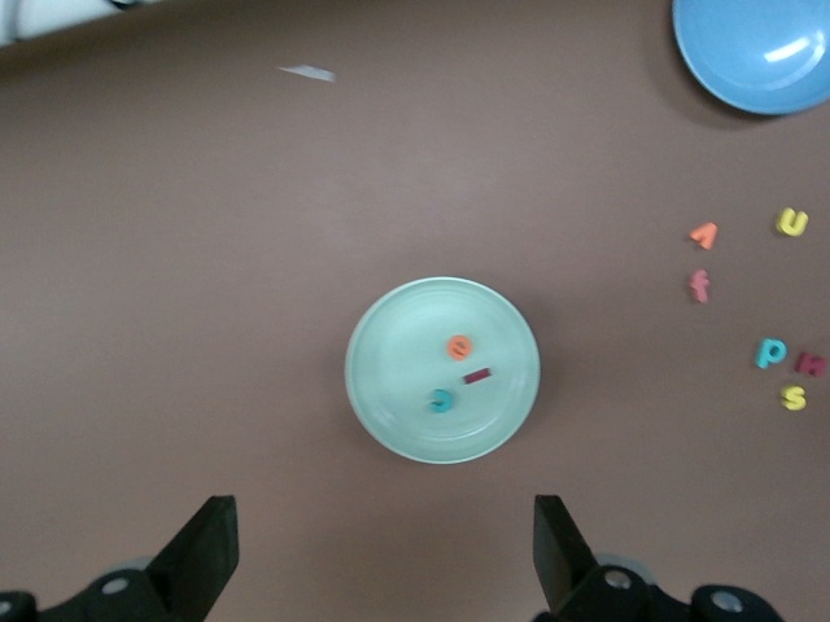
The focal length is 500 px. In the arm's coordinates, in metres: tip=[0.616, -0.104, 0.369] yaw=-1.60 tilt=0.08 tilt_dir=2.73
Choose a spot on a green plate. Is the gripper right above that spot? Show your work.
Green plate: pixel (389, 414)
Spot straight below the gripper: (420, 318)
Offset right in the picture: about -0.034 m
Offset up in the picture: about -0.102 m
Picture right, in the arm's axes = (cos(yaw), sin(yaw)) = (cos(-1.60), sin(-1.60)) = (-0.029, -1.000)
Picture up, in the arm's axes = (-sin(yaw), cos(yaw)) = (1.000, -0.029)
Move = offset right * picture right + offset up * picture up = -0.034 * (-0.029, -1.000) + (-0.102) * (1.000, -0.029) = (-0.101, 0.037) m
Target = tip + move = (0.616, -0.104) + (-0.101, 0.037) = (0.515, -0.067) m
Distance to move = sqrt((-0.101)^2 + 0.037^2) = 0.108 m
Lined up (within 0.02 m)? 0.108 >= 0.02, so no
